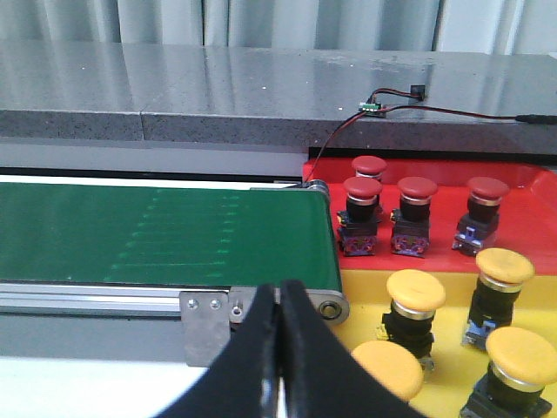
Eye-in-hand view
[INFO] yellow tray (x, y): 370,282
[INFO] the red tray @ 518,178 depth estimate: 58.0 centimetres
